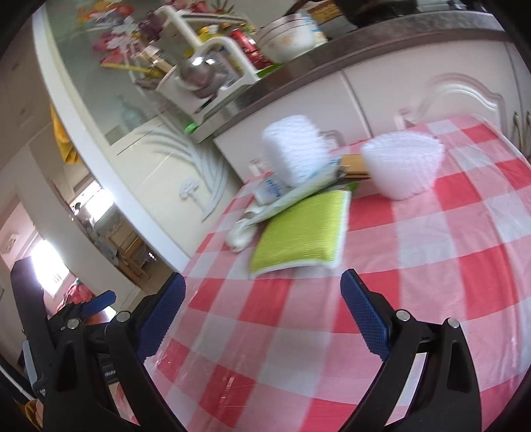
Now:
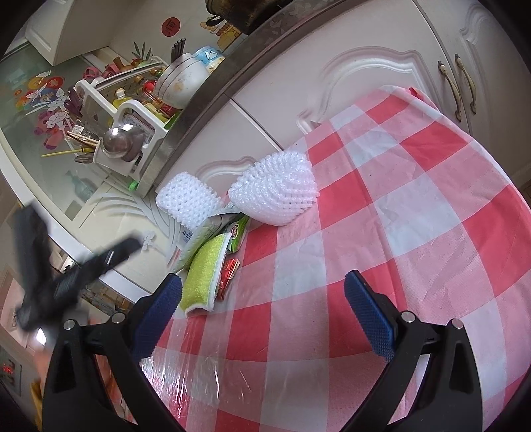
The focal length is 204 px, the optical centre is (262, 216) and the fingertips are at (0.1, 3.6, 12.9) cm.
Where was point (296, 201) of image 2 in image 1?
[426, 180]
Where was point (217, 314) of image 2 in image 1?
[315, 279]
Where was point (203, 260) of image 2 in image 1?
[321, 211]
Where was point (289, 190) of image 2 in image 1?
[430, 167]
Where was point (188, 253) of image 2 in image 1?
[290, 202]
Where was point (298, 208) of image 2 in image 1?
[421, 187]
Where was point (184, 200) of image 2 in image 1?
[299, 143]
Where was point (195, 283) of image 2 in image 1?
[310, 236]
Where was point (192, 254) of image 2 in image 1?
[290, 205]
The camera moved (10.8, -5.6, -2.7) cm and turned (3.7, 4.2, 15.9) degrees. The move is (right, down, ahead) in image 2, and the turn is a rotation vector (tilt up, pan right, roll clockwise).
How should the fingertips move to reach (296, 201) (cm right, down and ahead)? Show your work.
Same point in image 1: (426, 180)
Lens distortion: too large to triangulate
Estimated depth ≈ 19.5 cm
Right of the camera = (x - centre x) × depth / focal length = (296 - 262) × 19.5 / 204 = 3.2 cm
Down from the camera = (y - centre y) × depth / focal length = (201 - 216) × 19.5 / 204 = -1.4 cm
Offset = (right, down, depth) - fingertips = (3.2, -1.4, 19.5) - (0.1, 3.6, 12.9) = (3.1, -5.0, 6.6) cm
Between the fingers? no
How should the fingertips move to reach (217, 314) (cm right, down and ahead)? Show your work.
Same point in image 1: (315, 279)
Lens distortion: too large to triangulate
Estimated depth ≈ 22.0 cm
Right of the camera ≈ -5.4 cm
Down from the camera ≈ 11.7 cm
Offset = (right, down, depth) - fingertips = (-5.4, 11.7, 22.0) - (0.1, 3.6, 12.9) = (-5.5, 8.1, 9.1) cm
Between the fingers? no
